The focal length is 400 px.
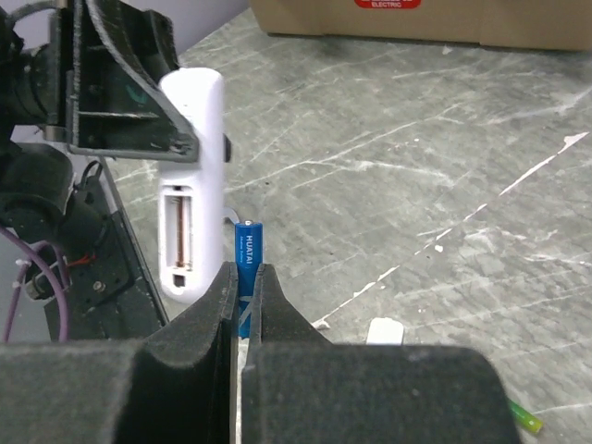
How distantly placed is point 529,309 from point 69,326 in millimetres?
447

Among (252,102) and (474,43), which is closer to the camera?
(474,43)

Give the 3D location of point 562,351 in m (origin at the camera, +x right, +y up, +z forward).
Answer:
(0.195, -0.095, 0.308)

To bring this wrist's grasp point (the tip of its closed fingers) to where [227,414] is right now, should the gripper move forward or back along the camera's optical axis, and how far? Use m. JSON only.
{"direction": "back", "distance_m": 0.082}

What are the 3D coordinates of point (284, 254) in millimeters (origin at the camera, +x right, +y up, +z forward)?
(-13, -33, 408)

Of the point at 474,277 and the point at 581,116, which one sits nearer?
the point at 474,277

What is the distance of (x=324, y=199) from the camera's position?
42.9 cm

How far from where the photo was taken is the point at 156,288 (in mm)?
431

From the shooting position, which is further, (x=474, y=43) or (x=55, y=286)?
(x=474, y=43)

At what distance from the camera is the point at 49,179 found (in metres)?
0.378

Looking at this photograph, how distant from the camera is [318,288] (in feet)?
1.252

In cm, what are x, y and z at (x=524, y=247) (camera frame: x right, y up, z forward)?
(19.1, -2.1, 35.1)

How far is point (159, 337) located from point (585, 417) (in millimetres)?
322

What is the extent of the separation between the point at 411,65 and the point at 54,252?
1.587 feet

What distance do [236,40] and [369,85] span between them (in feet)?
0.826

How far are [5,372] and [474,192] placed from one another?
0.407 meters

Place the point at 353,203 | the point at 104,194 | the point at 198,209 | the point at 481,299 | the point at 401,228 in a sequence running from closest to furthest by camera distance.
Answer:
1. the point at 198,209
2. the point at 481,299
3. the point at 401,228
4. the point at 353,203
5. the point at 104,194

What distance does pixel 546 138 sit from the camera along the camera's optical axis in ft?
1.298

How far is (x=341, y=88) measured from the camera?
50.2 cm

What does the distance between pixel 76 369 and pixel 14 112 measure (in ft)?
1.079

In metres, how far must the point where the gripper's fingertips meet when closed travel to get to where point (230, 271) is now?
0.020

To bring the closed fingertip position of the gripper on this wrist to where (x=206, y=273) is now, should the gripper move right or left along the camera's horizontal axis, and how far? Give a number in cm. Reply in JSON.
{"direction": "left", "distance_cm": 3.6}

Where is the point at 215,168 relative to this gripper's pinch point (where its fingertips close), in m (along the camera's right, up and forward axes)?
(-0.029, 0.049, 0.081)

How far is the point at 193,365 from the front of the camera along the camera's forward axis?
1.75 inches

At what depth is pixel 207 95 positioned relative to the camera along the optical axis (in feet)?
0.733

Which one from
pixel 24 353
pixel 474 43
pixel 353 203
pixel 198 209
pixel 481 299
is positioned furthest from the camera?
pixel 474 43

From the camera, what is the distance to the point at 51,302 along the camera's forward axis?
1.484ft
